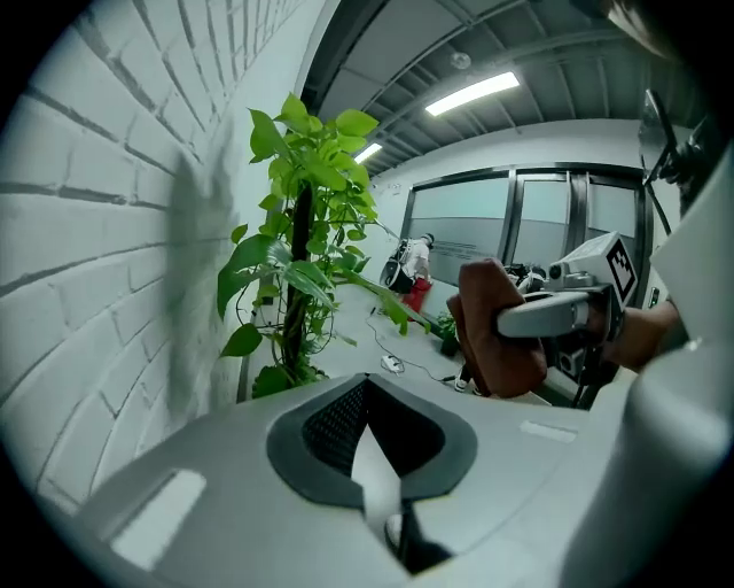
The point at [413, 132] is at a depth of 8.1 feet.
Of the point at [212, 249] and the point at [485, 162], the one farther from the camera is the point at [485, 162].
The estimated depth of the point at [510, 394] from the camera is 0.4 feet.
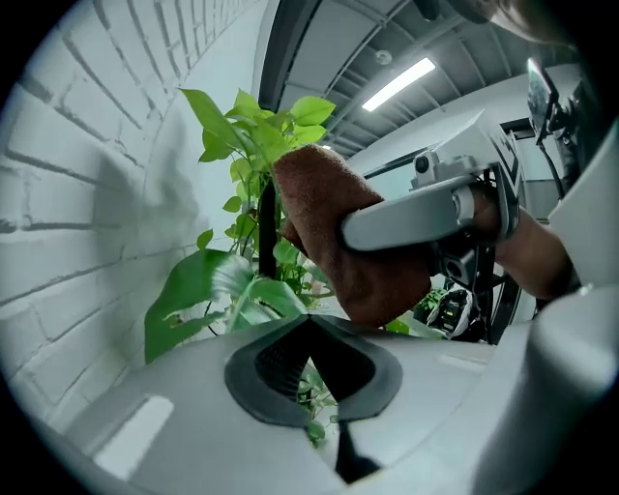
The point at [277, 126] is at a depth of 1.2 feet.
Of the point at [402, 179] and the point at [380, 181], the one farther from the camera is the point at [380, 181].
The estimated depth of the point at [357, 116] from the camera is 7.1 feet.
